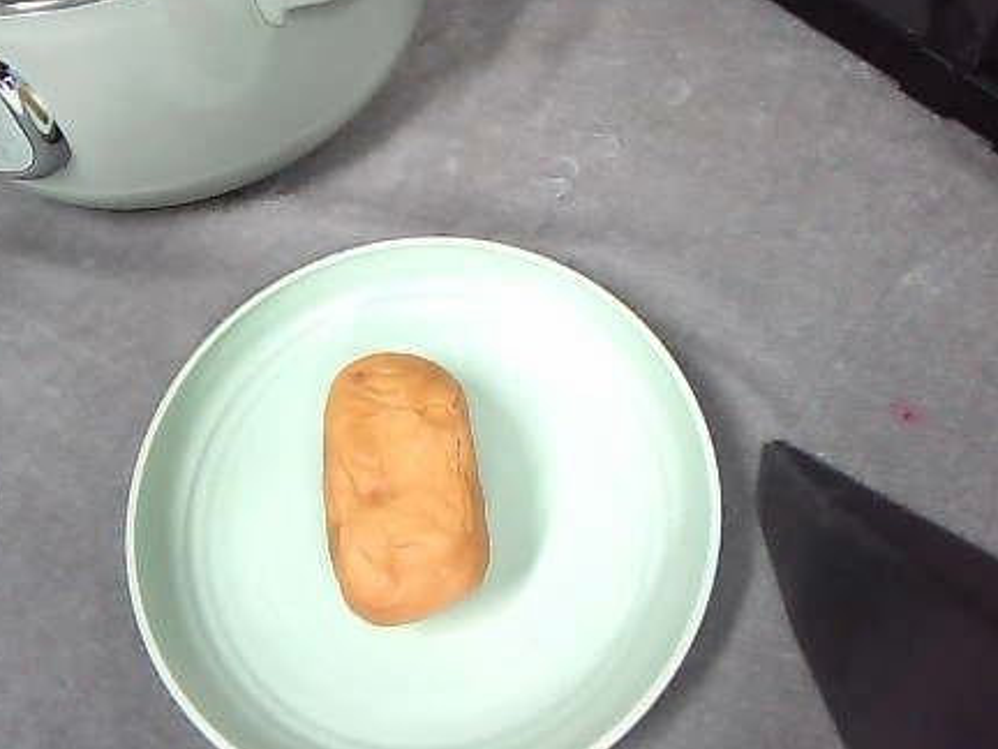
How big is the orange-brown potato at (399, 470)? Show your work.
Real size ≈ 8.5 cm
Opposite edges: (385, 355), (418, 617)
Size in the image = √((418 − 385)² + (617 − 355)²) = 264 px
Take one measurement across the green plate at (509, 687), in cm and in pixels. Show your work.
Real size ≈ 19.8 cm
Opposite edges: (130, 512), (719, 512)
Size in the image = 719 − 130 = 589 px
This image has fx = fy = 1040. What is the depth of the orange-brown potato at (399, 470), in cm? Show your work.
Distance = focal length × real size ÷ size in the image = 1040 × 8.5 ÷ 264 = 33.5 cm
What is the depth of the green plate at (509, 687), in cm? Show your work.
Distance = focal length × real size ÷ size in the image = 1040 × 19.8 ÷ 589 = 35.0 cm
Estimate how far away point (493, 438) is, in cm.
37.8
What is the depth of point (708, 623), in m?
0.34
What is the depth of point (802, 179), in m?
0.43
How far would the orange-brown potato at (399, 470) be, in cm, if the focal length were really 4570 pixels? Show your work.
Distance = focal length × real size ÷ size in the image = 4570 × 8.5 ÷ 264 = 147.1 cm
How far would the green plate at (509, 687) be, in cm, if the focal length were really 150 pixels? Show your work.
Distance = focal length × real size ÷ size in the image = 150 × 19.8 ÷ 589 = 5.0 cm
